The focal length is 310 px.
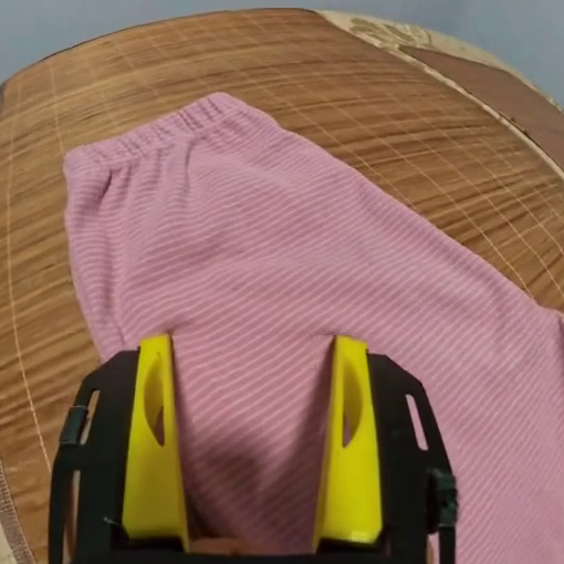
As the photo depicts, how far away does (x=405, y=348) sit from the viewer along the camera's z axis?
0.565 ft

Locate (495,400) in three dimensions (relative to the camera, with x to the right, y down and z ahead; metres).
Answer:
(0.136, 0.066, 0.161)

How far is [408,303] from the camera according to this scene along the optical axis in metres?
0.187

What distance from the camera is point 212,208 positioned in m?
0.208

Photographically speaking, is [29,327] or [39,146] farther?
[39,146]

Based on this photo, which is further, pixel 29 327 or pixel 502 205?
pixel 502 205

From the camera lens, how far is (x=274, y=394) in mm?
149

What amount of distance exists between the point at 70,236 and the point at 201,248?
4.01 inches

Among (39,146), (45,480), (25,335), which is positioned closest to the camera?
(45,480)

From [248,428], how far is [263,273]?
0.090 m

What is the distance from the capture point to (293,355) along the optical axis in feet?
0.533

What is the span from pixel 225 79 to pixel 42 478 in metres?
0.479

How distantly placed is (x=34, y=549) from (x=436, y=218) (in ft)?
1.257

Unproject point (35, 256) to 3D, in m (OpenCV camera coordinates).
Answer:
(-0.189, -0.029, 0.198)

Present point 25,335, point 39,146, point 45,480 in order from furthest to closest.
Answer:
point 39,146 → point 25,335 → point 45,480

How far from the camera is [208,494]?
0.385 feet

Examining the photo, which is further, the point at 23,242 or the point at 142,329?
the point at 23,242

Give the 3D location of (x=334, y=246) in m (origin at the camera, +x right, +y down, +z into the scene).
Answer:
(0.035, -0.024, 0.208)

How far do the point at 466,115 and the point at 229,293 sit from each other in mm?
502

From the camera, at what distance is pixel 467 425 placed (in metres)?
0.152

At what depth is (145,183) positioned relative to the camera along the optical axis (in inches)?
8.94

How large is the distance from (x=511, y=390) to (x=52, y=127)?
533mm

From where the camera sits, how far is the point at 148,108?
0.331m
